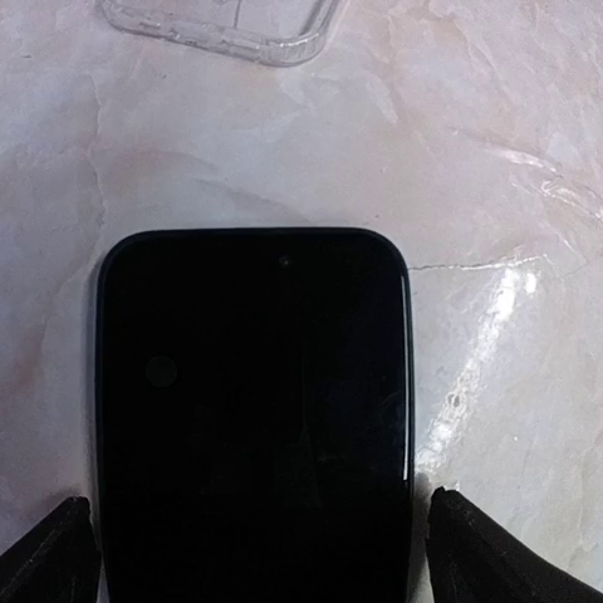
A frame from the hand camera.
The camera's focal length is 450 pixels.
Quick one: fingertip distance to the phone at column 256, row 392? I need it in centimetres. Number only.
3.1
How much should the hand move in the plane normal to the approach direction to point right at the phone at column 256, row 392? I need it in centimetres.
left: 0.1, then up: 2.7
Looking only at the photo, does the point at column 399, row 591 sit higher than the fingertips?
no
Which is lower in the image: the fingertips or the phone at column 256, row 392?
the fingertips
